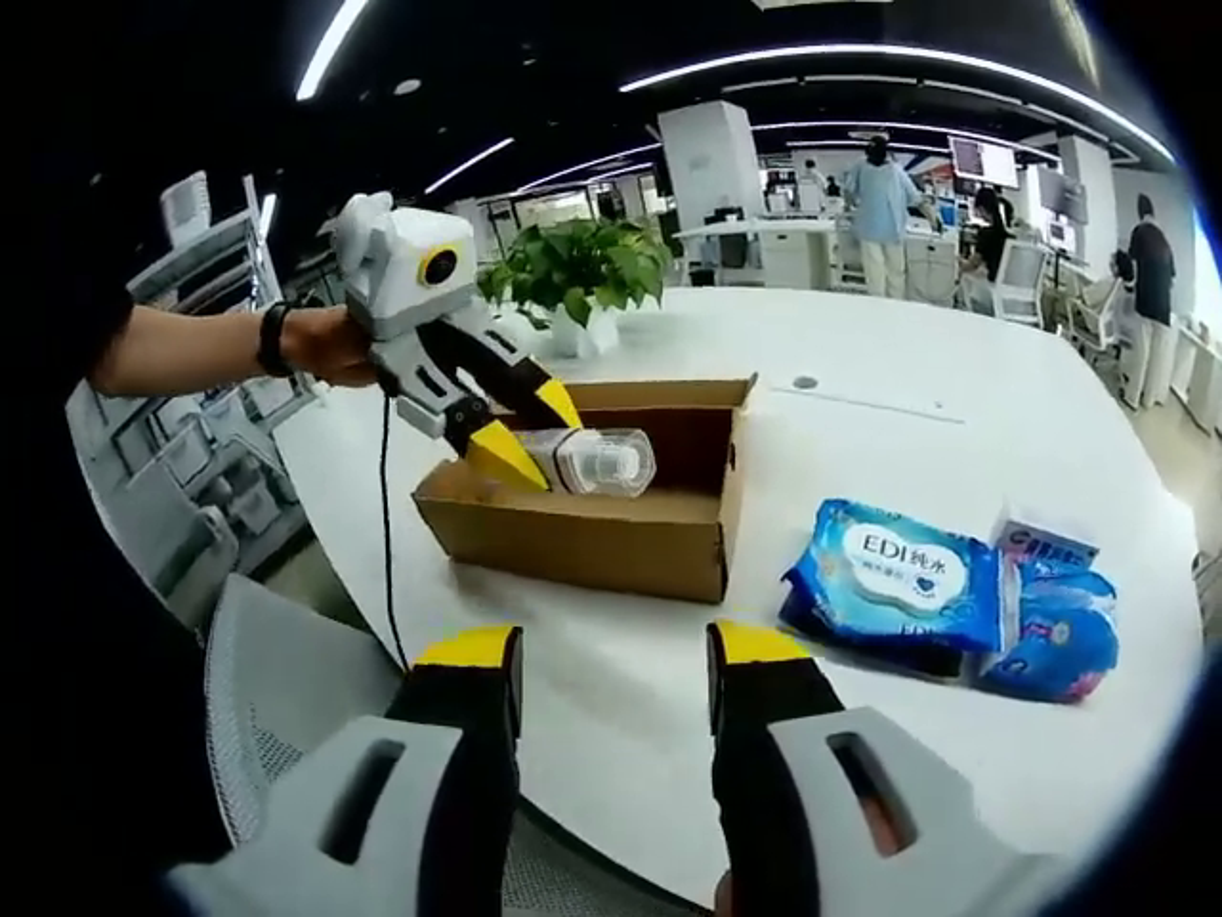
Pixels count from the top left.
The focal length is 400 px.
1. If this photo is mirrored horizontally, which side of the bottle at (608, 463) will the blue soft pack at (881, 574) be on, left or right?
Left.
2. Which way would a fan aimed from the blue soft pack at the bottle at (608, 463) push the air, left or right as seen by the camera?
Left.
3. With a dark bar growing down from the image's top, would the bottle at (608, 463) stay uncovered longer than the potted plant?
Yes.
4. If the potted plant and the blue soft pack were towed in a line straight toward the camera, would the potted plant be in front?
No.
